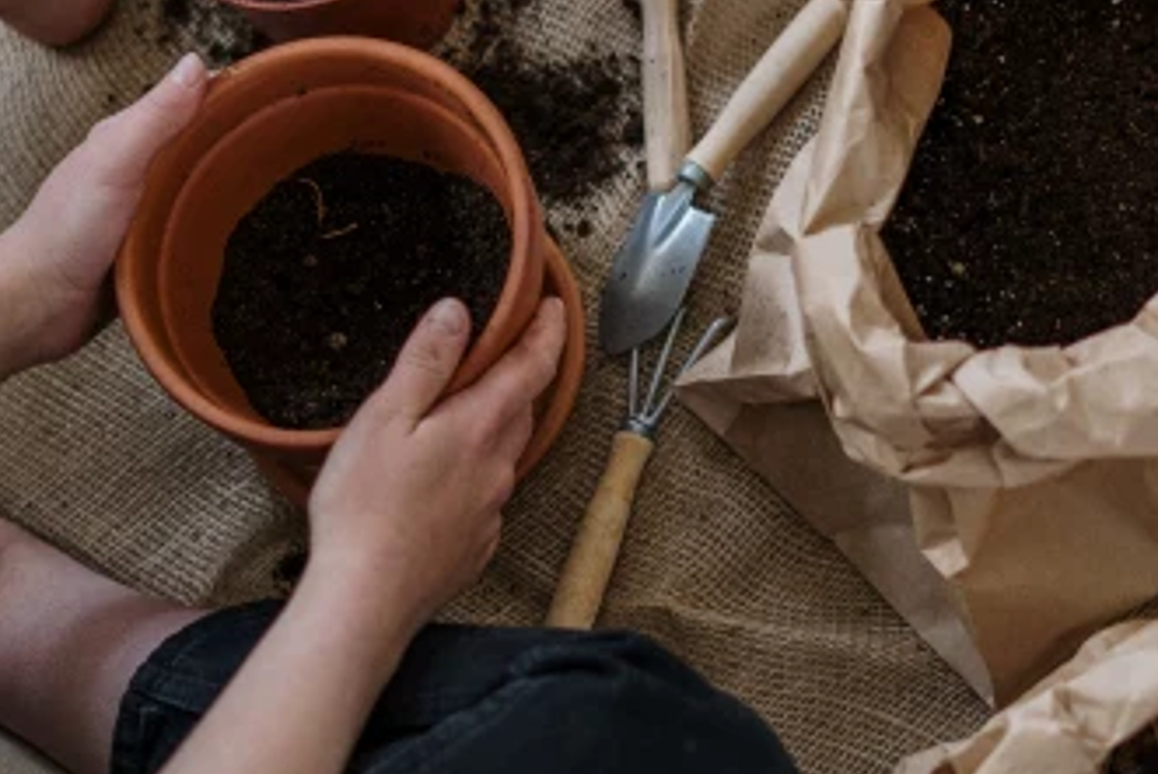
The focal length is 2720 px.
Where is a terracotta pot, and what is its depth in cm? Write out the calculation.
Pixel: (264, 155)
Endpoints: (120, 288), (519, 152)
Span in the image = sqrt((519 - 120)**2 + (288 - 152)**2) = 422 px
Actual span ~ 18.8 cm
Depth = focal length * actual span / span in the image = 2720 * 18.8 / 422 = 121.2 cm
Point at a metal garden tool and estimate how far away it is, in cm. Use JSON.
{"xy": [676, 215], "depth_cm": 127.7}
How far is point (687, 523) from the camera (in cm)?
129.8
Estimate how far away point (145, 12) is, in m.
1.36
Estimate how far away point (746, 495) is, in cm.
130.0
